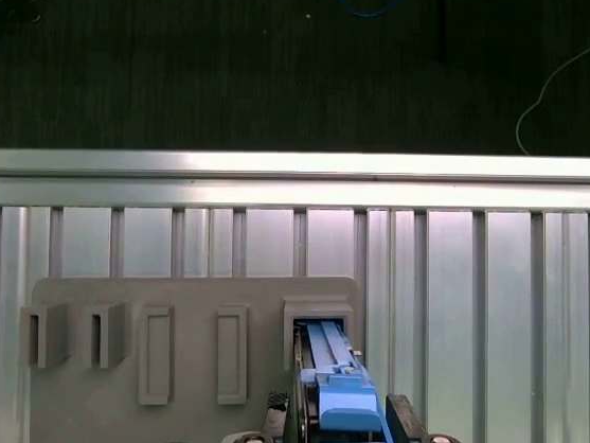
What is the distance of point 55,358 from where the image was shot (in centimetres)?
24.8

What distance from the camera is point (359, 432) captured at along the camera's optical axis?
4.51 inches

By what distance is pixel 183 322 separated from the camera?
0.865 ft

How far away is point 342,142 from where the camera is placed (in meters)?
1.09

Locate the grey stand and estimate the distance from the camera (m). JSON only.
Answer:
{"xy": [122, 420], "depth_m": 0.262}

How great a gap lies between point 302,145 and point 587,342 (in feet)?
2.90

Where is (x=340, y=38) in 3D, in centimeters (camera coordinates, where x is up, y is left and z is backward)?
(48.5, -12.2, -111.2)

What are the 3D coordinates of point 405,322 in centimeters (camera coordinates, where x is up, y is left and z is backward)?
(-6.7, -7.2, -27.1)

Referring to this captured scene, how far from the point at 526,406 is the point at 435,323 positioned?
0.271ft

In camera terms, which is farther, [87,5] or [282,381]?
[87,5]

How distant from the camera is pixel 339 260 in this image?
273 mm

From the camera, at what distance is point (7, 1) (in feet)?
3.67

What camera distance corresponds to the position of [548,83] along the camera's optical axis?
3.653ft

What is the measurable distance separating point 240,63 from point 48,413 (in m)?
1.00

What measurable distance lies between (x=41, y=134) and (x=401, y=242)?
3.686ft

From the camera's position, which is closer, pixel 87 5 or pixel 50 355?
pixel 50 355

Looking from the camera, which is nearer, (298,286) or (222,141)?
(298,286)

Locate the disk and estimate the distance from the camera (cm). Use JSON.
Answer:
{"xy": [342, 388], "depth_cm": 12.3}

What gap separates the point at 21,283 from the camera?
0.27 metres
